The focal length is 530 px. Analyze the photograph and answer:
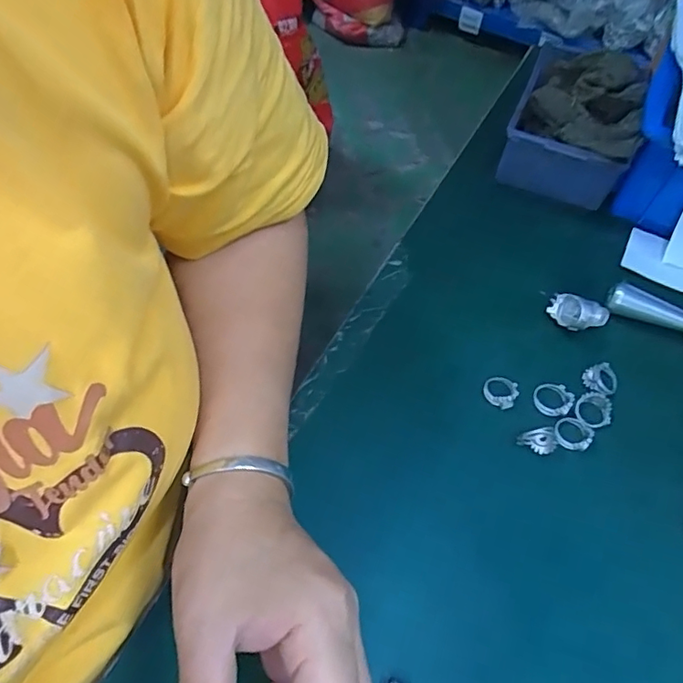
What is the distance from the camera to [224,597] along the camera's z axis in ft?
0.642

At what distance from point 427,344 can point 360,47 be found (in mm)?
1998

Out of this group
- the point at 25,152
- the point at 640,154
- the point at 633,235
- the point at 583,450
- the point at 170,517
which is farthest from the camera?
the point at 633,235

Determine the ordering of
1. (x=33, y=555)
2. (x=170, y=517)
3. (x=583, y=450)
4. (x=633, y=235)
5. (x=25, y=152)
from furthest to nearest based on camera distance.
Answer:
(x=633, y=235) → (x=583, y=450) → (x=170, y=517) → (x=33, y=555) → (x=25, y=152)

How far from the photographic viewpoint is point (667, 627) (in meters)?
0.281

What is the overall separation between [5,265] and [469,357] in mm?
283

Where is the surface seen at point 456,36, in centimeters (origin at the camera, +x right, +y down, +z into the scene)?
(45.8, -121.6, 210.0)

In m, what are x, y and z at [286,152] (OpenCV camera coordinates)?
(-0.026, -0.088, 0.244)

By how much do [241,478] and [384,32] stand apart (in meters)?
2.229

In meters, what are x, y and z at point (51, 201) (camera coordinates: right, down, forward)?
(-0.080, -0.039, 0.145)

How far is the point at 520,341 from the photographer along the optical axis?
371 mm

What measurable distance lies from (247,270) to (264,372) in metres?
0.055

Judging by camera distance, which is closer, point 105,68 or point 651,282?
point 105,68

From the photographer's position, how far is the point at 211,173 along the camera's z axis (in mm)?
203

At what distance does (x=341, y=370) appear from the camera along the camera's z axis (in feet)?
1.162

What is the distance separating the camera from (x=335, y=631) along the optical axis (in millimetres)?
188

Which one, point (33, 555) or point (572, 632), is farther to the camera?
point (572, 632)

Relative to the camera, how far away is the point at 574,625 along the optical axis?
28.4 centimetres

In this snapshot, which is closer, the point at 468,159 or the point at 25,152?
the point at 25,152

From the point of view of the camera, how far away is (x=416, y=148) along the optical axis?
159.8cm

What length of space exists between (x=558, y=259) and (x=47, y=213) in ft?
1.185

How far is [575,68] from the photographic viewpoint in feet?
1.504
